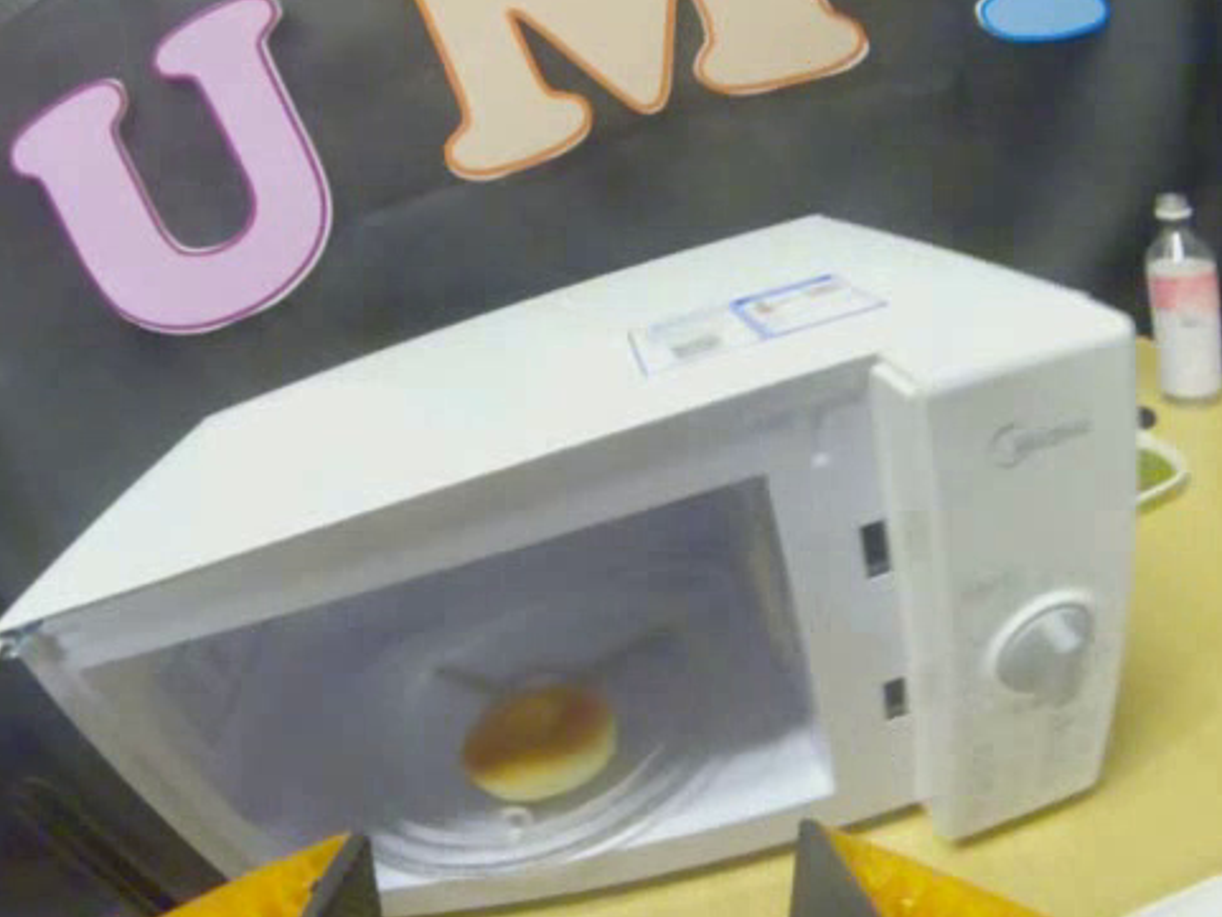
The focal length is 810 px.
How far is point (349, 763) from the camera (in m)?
0.413
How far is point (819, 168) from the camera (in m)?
0.570
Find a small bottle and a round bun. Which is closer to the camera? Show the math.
Small bottle: pixel (1182, 278), depth ~ 46.4 cm
Round bun: pixel (537, 740), depth ~ 39.5 cm
Depths: 39.5 < 46.4
Closer to the camera: round bun
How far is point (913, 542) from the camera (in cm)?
23.7
